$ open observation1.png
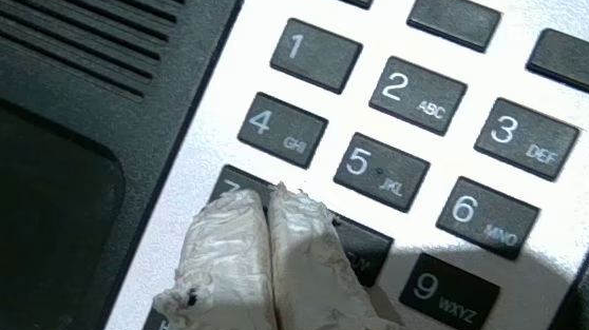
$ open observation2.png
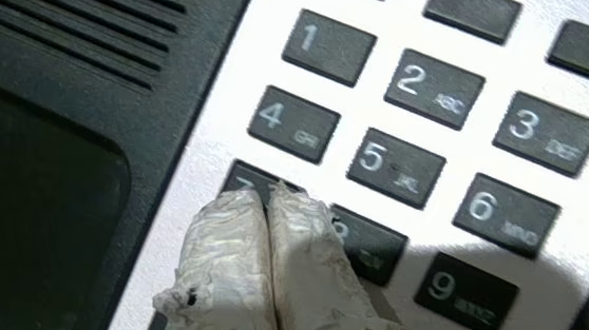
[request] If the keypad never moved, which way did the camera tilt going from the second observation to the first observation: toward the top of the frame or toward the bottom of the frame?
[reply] toward the top of the frame
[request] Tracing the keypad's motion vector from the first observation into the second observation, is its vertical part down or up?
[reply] up
